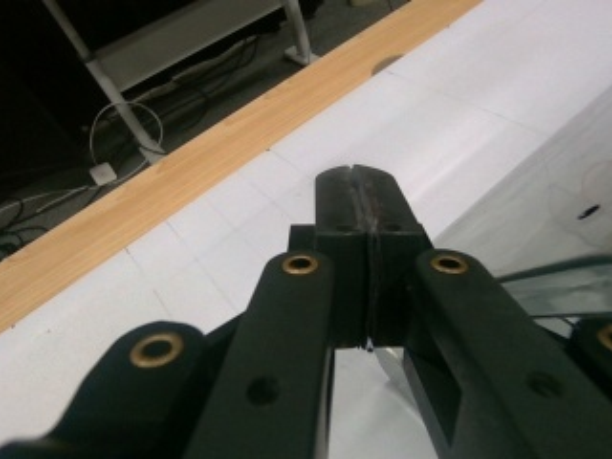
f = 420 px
Q: Nearer to camera: point (x=339, y=188), or point (x=238, y=232)?
A: point (x=339, y=188)
Q: Check whether the distance from the camera to point (x=14, y=87) is below 300 cm. Write 1 for yes and 0 for no.
A: 1
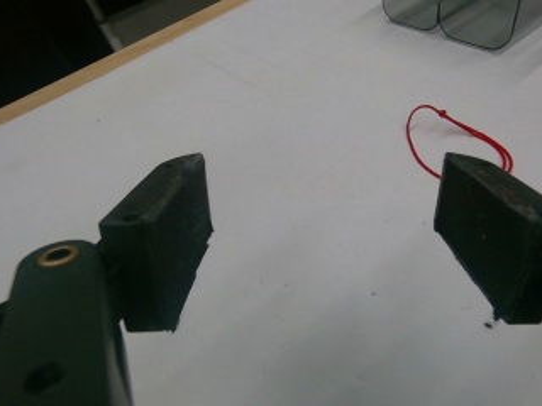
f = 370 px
Q: Nearer to camera: point (x=319, y=335), or point (x=317, y=164)?
A: point (x=319, y=335)
Q: Check whether the distance from the camera to point (x=358, y=85) is below 20 cm. Write 1 for yes and 0 for no.
A: 0
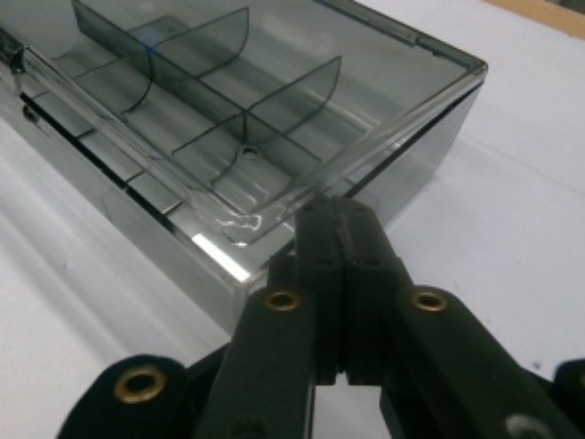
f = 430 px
Q: Nearer to camera: point (x=570, y=22), or point (x=133, y=234)?
A: point (x=133, y=234)
Q: Check whether the distance from the camera to point (x=331, y=133) is below 10 cm. Write 1 for yes and 0 for no.
A: 0
